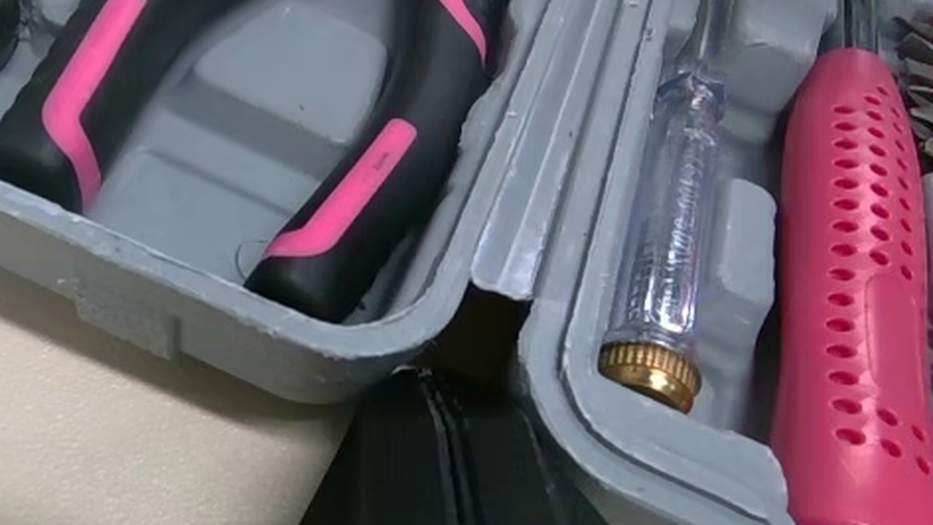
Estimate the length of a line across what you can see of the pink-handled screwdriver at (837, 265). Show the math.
Actual size ~ 2.2 cm
Edges: (777, 272), (926, 255)
Size in pixels = sqrt((926 - 777)**2 + (272 - 255)**2) = 150 px
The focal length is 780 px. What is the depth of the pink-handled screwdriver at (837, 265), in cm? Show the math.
Depth = focal length * actual size / size in pixels = 780 * 2.2 / 150 = 11.4 cm
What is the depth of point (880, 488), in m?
0.088
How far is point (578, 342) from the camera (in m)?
0.086
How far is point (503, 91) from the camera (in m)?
0.108
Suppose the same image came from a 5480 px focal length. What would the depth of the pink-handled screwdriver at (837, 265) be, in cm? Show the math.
Depth = focal length * actual size / size in pixels = 5480 * 2.2 / 150 = 80.4 cm
